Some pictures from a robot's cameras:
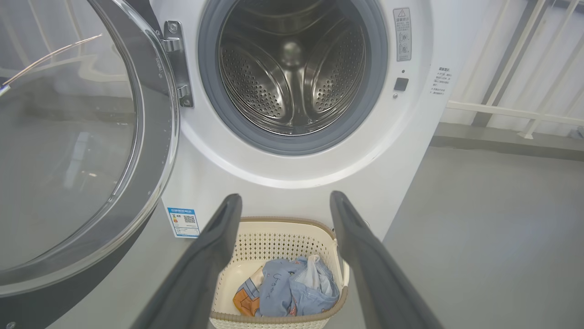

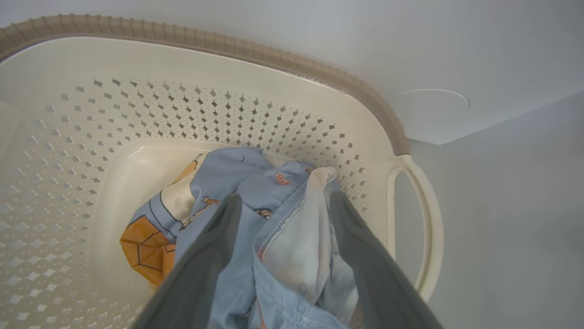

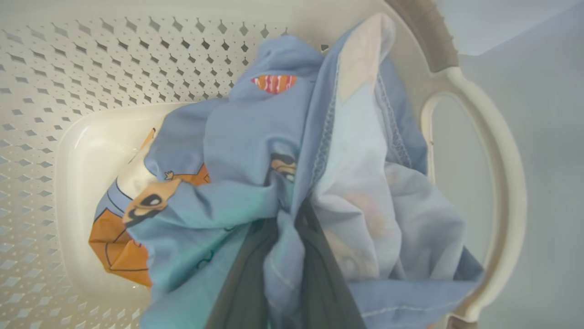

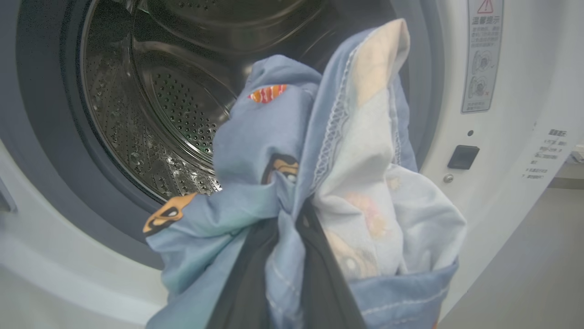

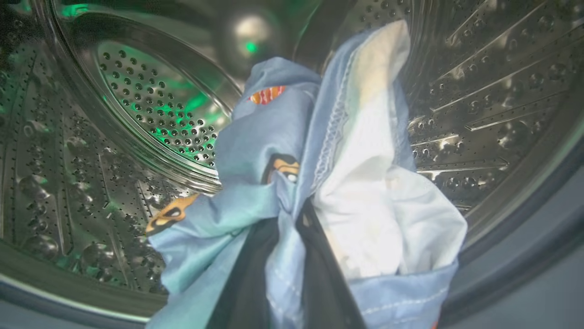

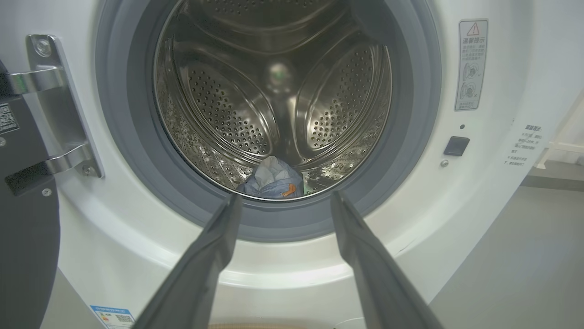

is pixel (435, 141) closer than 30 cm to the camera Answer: Yes
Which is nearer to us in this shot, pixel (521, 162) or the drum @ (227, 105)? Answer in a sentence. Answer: Of the drum @ (227, 105) and pixel (521, 162), the one nearer the lens is pixel (521, 162).
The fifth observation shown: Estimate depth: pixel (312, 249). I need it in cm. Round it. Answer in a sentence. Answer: The camera is separated from pixel (312, 249) by 7 cm.
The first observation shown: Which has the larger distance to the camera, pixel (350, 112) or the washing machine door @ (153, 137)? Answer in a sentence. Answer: As for pixel (350, 112) and the washing machine door @ (153, 137), the farther away is pixel (350, 112).
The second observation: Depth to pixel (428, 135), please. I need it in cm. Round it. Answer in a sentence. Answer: Looking through the camera, pixel (428, 135) is about 31 cm away.
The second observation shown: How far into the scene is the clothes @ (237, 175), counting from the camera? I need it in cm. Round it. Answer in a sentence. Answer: Along the camera's viewing axis, the clothes @ (237, 175) are 22 cm out.
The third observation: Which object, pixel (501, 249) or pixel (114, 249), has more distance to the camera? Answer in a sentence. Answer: Between pixel (114, 249) and pixel (501, 249), the one that lies farther from the camera is pixel (114, 249).
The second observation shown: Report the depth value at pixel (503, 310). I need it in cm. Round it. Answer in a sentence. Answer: Pixel (503, 310) appears at a camera distance of 31 cm.
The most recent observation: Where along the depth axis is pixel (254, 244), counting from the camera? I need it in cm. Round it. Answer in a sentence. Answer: From where the picture was taken, pixel (254, 244) is about 30 cm away.
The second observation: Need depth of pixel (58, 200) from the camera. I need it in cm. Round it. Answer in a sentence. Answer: The distance from the camera to pixel (58, 200) is 18 cm.
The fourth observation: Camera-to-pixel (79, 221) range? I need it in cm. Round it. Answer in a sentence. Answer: Measured from the camera, pixel (79, 221) is 18 cm away.
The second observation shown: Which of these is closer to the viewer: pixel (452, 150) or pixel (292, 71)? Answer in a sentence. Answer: Between pixel (452, 150) and pixel (292, 71), the one more in the foreground is pixel (292, 71).
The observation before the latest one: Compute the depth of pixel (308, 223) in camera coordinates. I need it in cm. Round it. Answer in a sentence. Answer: The camera's distance to pixel (308, 223) comes out to 8 cm.
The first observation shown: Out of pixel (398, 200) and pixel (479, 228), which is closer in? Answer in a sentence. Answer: Of pixel (479, 228) and pixel (398, 200), the one nearer the lens is pixel (398, 200).
